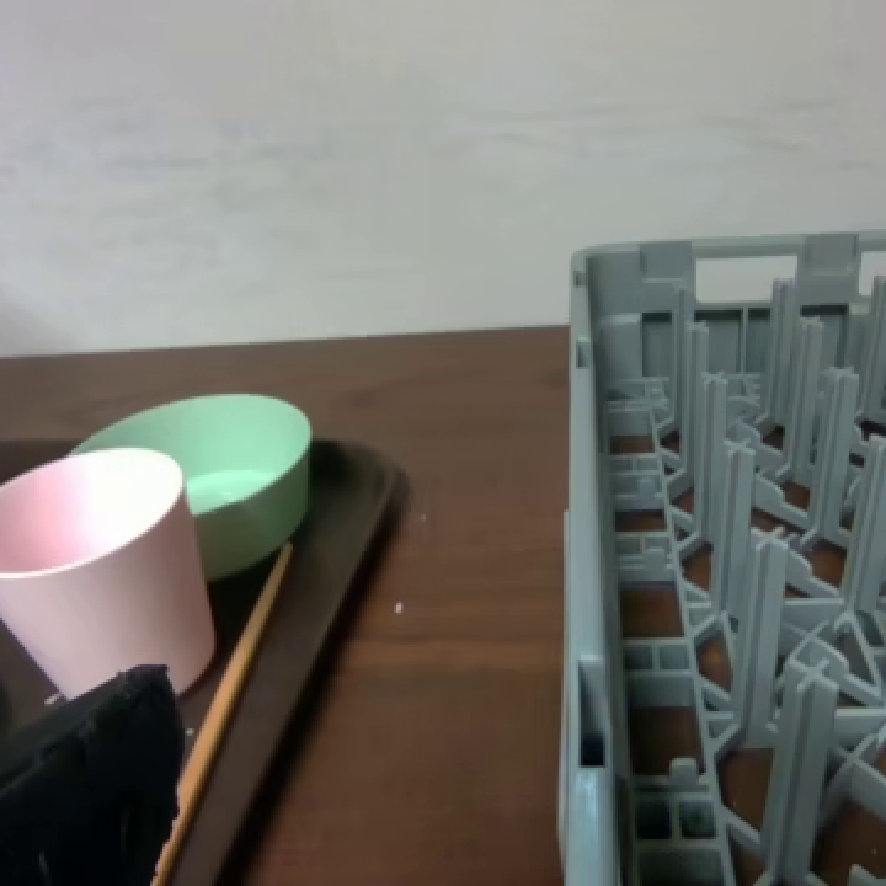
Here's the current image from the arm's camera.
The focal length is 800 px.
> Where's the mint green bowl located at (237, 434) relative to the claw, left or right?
Pretty sure it's left.
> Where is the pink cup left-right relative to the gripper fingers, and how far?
15.3 cm to the left, approximately.
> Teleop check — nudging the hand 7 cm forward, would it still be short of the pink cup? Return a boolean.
True
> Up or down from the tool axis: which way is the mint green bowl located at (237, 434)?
Go down.
